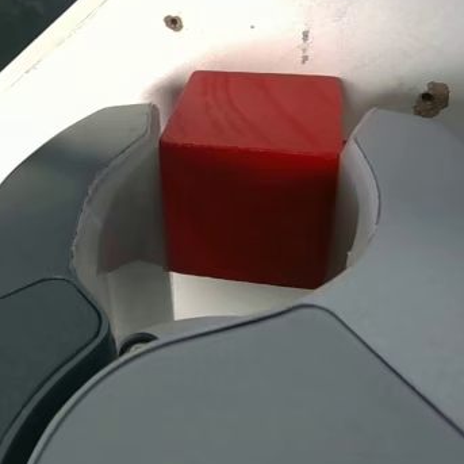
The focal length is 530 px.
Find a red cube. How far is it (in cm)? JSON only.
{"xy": [250, 144], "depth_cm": 11.3}
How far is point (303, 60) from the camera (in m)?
0.14
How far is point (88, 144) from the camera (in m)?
0.10
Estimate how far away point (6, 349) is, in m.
0.07
